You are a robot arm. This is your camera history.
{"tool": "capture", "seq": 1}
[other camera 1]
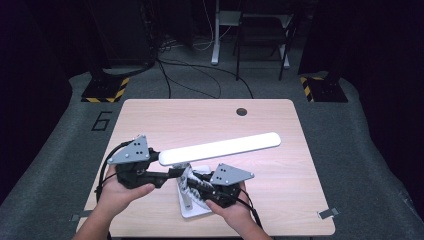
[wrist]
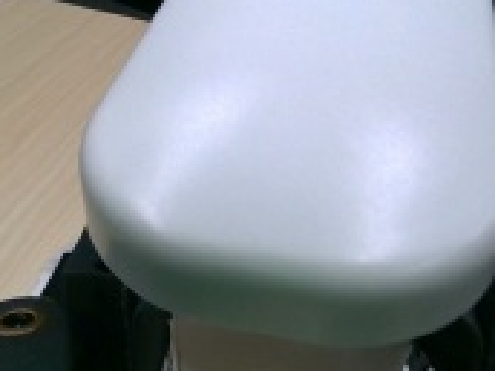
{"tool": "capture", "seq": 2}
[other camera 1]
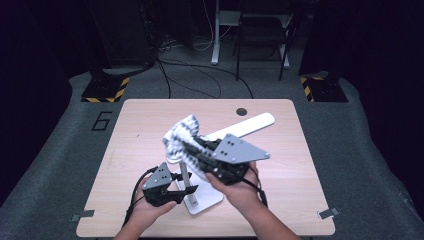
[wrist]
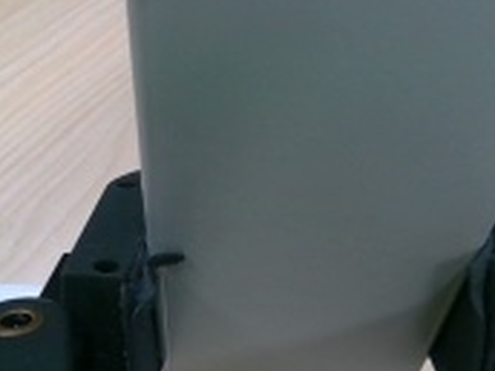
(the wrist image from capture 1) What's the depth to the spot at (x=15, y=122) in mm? 549
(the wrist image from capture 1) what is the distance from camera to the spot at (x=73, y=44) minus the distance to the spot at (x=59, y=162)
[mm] 129
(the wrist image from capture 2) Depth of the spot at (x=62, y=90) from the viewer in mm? 370
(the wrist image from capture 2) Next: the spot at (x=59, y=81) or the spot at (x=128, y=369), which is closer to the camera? spot at (x=128, y=369)
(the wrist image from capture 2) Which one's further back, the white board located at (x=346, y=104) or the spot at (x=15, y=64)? spot at (x=15, y=64)
